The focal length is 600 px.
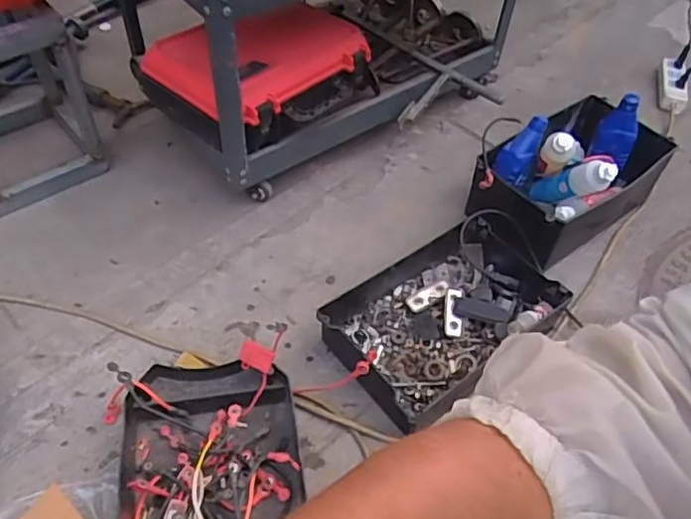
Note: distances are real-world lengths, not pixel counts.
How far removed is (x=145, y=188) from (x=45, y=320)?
309 mm

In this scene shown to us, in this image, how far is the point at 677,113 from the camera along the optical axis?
4.185 feet

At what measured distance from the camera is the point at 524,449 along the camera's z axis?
251 millimetres

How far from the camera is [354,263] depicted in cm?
103.9

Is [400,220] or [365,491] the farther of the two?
[400,220]

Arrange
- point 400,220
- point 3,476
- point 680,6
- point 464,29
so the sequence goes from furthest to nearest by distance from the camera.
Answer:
point 680,6, point 464,29, point 400,220, point 3,476

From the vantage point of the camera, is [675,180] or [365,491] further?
[675,180]

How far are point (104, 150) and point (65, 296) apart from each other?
1.029 ft

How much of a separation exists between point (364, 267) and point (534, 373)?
2.515 feet

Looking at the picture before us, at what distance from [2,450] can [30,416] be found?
5.5cm

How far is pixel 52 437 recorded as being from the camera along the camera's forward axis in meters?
0.836

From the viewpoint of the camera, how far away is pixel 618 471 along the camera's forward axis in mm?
250

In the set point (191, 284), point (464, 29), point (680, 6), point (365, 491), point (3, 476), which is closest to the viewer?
point (365, 491)

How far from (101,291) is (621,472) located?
2.977 ft

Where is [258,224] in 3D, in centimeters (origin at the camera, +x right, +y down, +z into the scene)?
(-15.6, -6.3, 108.7)

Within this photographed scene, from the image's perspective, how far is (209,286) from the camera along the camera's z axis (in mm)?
1009

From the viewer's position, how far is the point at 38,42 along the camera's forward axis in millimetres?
934

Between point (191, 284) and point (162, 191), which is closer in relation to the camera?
point (191, 284)

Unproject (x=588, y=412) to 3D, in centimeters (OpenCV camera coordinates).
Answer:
(10.2, 6.4, 25.3)

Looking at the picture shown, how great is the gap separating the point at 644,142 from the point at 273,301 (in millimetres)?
696

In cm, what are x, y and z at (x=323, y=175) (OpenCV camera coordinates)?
(-4.3, -16.1, 116.2)

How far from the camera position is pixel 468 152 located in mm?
1196

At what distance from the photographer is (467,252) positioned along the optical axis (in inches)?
39.70
